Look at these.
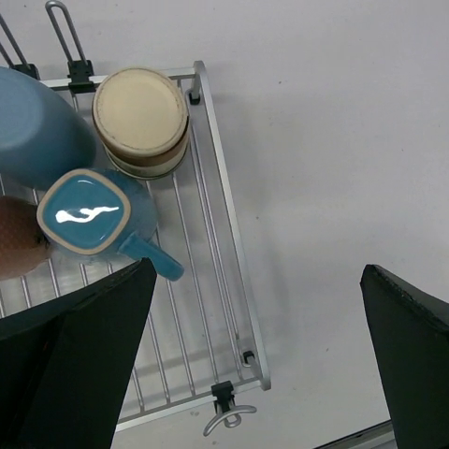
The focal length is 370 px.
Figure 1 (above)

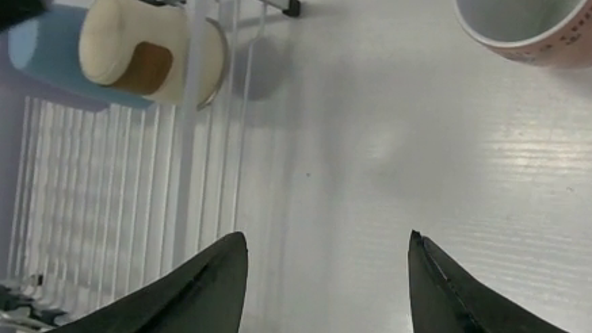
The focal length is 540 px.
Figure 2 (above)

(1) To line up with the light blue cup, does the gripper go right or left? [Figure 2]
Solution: left
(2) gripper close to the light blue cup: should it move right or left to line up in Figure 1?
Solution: left
